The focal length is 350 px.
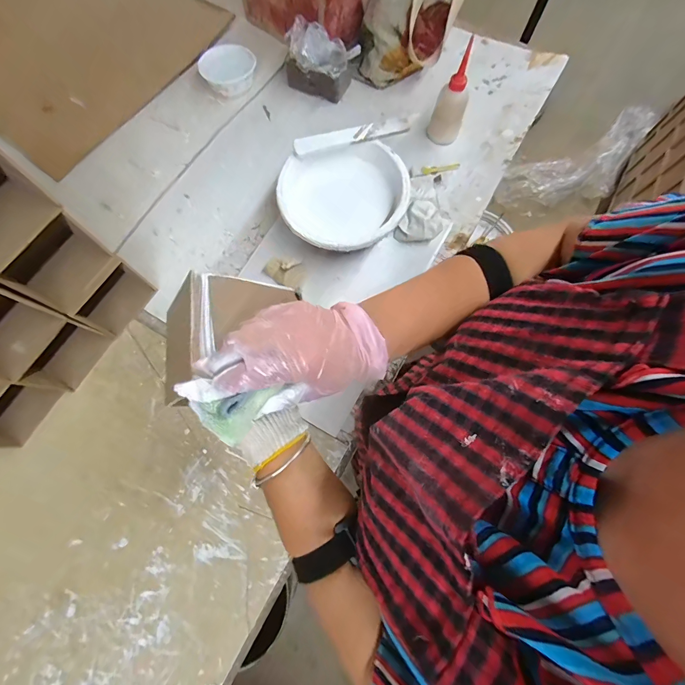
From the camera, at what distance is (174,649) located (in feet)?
1.630

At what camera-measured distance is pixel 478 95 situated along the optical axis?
75.8 centimetres

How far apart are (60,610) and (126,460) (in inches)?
8.80

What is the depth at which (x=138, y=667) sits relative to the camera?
49.4cm

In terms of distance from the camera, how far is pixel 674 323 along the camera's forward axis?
0.157 meters

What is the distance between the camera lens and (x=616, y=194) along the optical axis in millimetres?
1319

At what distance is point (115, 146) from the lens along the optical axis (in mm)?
706

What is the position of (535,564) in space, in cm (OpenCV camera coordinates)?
(8.6, 10.0, 15.6)

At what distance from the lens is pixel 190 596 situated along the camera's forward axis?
51.4 centimetres

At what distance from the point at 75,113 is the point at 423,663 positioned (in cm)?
105.3

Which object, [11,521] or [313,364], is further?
[11,521]

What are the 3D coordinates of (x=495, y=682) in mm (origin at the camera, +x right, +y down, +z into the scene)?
(66, 147, 151)

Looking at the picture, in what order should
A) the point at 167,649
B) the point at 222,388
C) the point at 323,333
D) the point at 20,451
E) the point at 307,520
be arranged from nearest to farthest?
1. the point at 222,388
2. the point at 323,333
3. the point at 307,520
4. the point at 167,649
5. the point at 20,451

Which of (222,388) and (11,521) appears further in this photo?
(11,521)

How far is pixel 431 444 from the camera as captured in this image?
214 mm

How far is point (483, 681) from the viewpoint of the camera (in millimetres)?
153

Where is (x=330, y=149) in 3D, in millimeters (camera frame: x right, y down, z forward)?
(-22, -334, 606)

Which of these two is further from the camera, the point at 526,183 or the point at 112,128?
the point at 526,183

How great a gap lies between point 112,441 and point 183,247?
0.365 meters

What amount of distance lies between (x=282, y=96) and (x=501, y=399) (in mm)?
830

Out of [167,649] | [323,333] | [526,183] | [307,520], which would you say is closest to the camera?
[323,333]

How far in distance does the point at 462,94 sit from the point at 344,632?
31.23 inches

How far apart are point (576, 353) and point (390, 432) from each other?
12.4 centimetres
